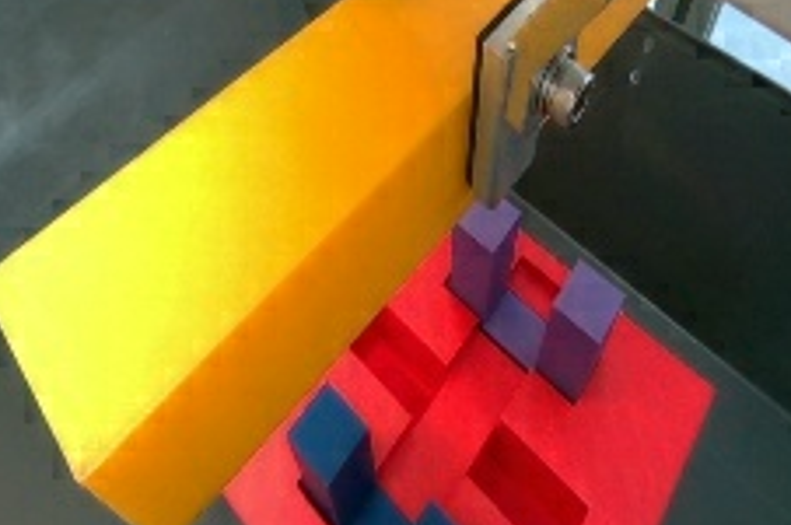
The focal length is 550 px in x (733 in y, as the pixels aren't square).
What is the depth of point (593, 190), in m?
0.424
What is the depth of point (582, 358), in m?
0.308
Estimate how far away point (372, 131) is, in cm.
11.0
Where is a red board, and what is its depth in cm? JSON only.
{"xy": [565, 505], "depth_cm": 32.7}
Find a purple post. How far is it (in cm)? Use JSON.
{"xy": [586, 309], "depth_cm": 30.3}
